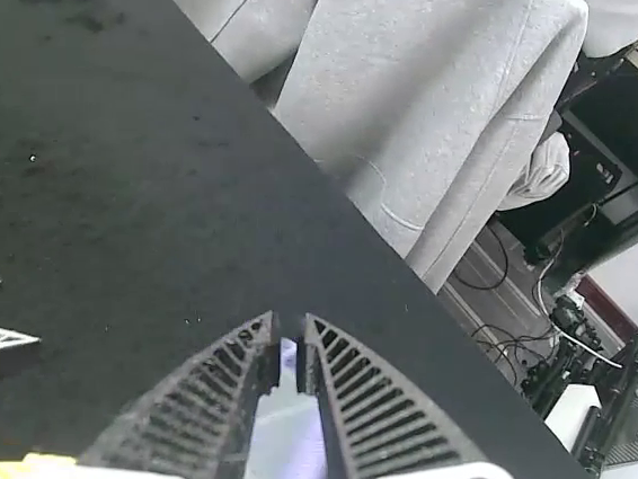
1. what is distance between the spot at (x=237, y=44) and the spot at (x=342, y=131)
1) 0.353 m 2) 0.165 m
2
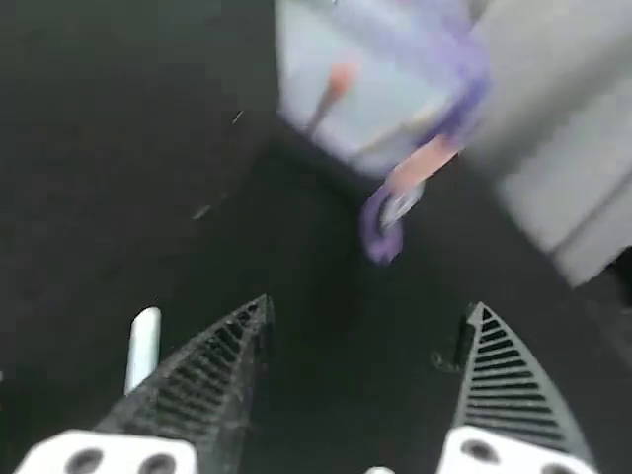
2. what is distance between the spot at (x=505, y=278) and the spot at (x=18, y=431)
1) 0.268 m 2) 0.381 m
2
